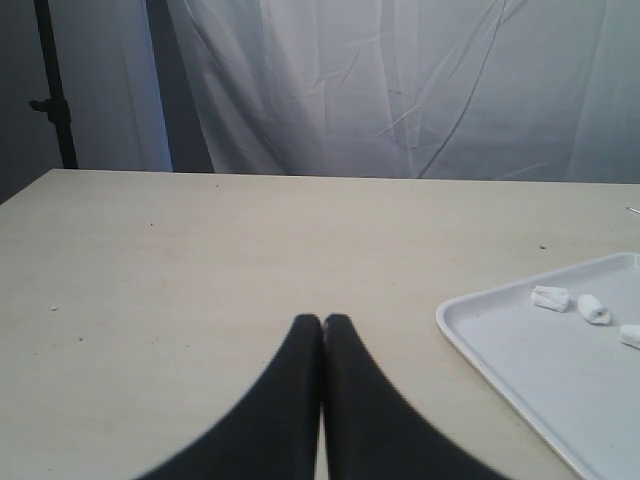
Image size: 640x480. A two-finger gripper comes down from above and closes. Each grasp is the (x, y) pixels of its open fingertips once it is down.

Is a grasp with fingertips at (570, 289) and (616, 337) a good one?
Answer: Yes

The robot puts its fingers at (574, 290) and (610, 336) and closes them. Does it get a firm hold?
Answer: Yes

